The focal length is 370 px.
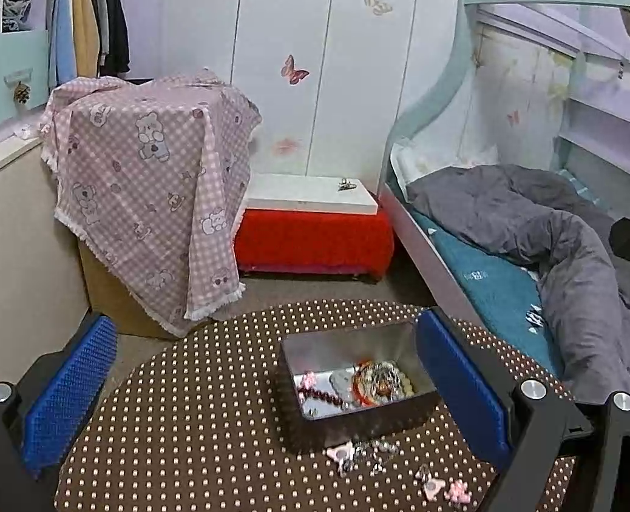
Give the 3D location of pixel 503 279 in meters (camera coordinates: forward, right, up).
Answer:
(1.116, 0.616, -0.091)

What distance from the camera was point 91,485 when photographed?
0.226m

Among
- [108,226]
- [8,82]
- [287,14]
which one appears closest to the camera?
[8,82]

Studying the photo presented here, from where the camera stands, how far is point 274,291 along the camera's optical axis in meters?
1.594

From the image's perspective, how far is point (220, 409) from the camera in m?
0.329

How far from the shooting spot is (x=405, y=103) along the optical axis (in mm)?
1635

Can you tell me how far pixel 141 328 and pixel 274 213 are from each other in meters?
0.673

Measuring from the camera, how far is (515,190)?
4.777 feet

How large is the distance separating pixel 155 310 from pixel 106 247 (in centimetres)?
25.1

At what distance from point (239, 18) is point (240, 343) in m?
1.430

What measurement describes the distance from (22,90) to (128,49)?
25.67 inches

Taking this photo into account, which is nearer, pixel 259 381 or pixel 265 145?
pixel 259 381

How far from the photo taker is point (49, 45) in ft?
2.521

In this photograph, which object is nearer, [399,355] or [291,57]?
[399,355]

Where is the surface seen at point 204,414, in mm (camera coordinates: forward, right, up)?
(320, -98, -151)

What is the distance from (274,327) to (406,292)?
1.360 metres

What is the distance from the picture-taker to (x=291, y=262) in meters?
1.589

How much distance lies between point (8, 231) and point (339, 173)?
4.729 ft

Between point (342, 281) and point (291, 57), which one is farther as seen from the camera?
point (342, 281)

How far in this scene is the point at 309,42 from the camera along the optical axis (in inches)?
56.03

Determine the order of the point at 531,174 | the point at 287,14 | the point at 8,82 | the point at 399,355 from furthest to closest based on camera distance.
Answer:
the point at 531,174 > the point at 287,14 > the point at 8,82 > the point at 399,355

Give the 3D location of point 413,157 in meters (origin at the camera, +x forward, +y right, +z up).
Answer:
(1.663, 0.466, 0.445)

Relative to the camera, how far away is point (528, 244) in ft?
3.788
